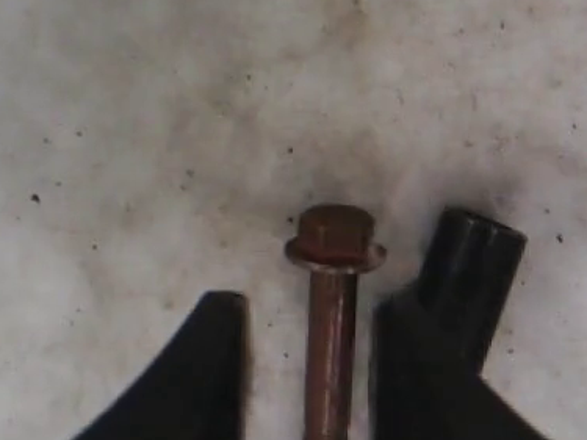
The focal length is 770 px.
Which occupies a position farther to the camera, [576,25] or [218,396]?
[576,25]

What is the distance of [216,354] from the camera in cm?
9.6

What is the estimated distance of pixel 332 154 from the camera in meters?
0.163

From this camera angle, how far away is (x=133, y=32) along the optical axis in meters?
0.153

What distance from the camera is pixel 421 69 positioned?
0.531 ft

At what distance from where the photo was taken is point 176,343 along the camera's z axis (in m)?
0.098

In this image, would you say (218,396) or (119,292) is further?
(119,292)

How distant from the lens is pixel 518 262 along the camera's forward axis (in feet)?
0.525

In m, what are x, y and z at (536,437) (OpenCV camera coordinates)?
(0.024, 0.022, 0.081)

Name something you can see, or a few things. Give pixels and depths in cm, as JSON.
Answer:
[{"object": "reddish bolt", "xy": [331, 381], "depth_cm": 16.4}, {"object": "black sleeve", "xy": [475, 265], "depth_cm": 15.7}]

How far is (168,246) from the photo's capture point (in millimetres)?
163

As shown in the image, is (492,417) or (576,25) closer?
(492,417)

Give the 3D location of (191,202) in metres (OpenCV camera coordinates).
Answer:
(-0.021, -0.004, 0.162)

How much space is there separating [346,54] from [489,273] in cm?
5.3

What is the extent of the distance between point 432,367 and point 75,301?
0.093 metres

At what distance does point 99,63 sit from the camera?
154mm

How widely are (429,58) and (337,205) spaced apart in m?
0.037

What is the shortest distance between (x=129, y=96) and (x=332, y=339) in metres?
0.064
